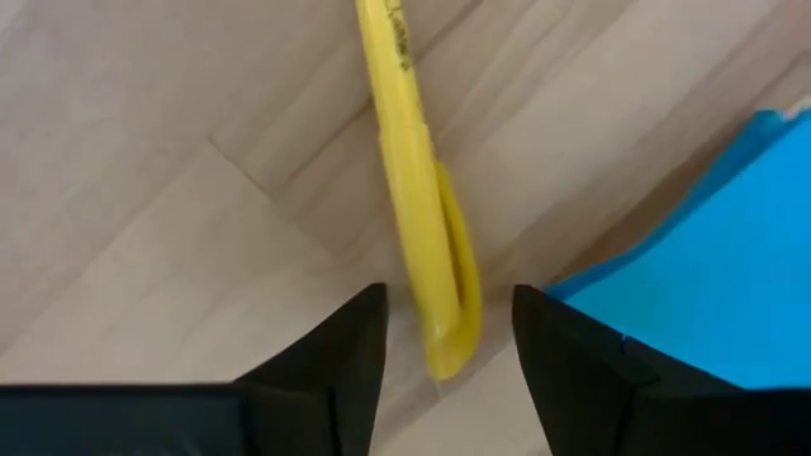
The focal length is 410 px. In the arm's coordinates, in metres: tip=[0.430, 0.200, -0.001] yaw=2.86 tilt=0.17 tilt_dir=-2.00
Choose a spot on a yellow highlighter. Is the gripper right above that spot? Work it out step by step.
Yellow highlighter: pixel (437, 252)
Where the gripper would land: (446, 299)
Gap right in the picture ≈ -0.005 m
Gap up in the picture ≈ 0.016 m
Picture right, in the arm's axes = (cos(yaw), sin(yaw)) = (cos(2.86), sin(2.86)) = (-0.961, 0.278)
Picture up, in the arm's axes = (-sin(yaw), cos(yaw)) = (-0.278, -0.961)
Move = gap right × picture right + gap up × picture up = -0.005 × (-0.961, 0.278) + 0.016 × (-0.278, -0.961) = (0.000, -0.017) m
Goal = tip + move = (0.430, 0.200) + (0.000, -0.017) = (0.430, 0.183) m
Distance to move = √(0.000² + (-0.017)²) = 0.017 m
Lined up (within 0.02 m)? 0.017 < 0.02, so yes
